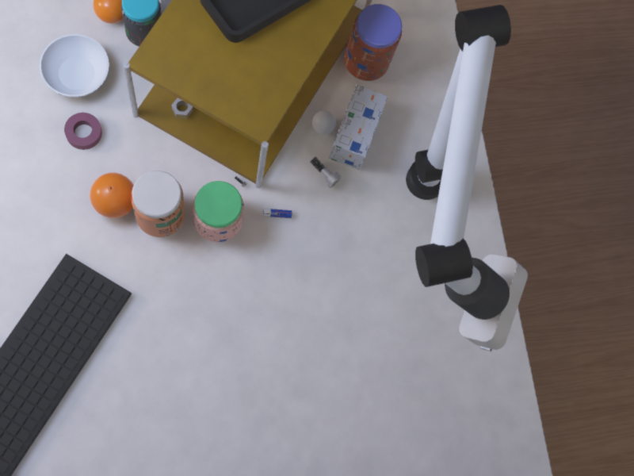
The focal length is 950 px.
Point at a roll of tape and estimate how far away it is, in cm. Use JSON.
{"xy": [75, 124], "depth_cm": 166.6}
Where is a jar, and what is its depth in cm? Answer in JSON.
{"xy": [218, 211], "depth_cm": 157.0}
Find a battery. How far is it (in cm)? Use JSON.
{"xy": [277, 213], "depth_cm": 166.6}
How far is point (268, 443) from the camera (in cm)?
157.4
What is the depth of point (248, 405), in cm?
158.7
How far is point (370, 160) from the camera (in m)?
1.726
